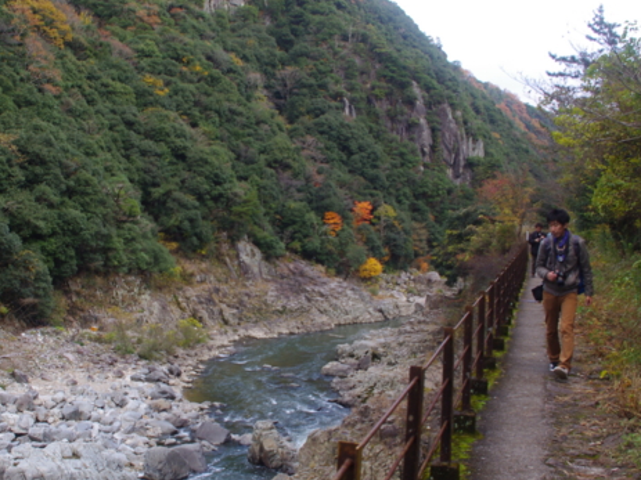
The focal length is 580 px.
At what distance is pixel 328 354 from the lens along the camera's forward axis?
24.6 metres

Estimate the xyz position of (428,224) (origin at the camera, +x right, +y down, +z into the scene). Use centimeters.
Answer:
(1005, -132, 5744)

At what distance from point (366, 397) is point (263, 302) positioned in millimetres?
20221

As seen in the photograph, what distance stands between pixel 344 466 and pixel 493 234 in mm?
27917

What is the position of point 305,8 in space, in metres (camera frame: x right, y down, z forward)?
(-2.10, -26.66, 69.66)

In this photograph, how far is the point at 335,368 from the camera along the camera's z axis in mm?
20764

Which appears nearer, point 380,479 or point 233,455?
point 380,479

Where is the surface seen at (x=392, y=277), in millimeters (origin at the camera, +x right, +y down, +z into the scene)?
(5695, 3140, 48387)

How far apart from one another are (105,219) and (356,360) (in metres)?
13.3

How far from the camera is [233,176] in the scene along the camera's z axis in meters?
37.7

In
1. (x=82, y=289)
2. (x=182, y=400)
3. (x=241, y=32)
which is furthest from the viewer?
(x=241, y=32)

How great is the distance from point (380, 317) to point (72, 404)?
25408mm

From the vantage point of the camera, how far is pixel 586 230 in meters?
20.5

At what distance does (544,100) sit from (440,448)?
822cm

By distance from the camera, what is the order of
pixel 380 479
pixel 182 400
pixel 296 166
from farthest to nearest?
pixel 296 166, pixel 182 400, pixel 380 479

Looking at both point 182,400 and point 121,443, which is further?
point 182,400

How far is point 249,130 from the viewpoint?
153 feet

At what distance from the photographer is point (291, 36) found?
66.6 m

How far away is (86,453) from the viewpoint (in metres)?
10.7

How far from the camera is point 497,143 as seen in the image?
79.0m

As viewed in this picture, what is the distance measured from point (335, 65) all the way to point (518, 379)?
2475 inches

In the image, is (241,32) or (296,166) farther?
(241,32)

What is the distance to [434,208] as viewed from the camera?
61.2 m
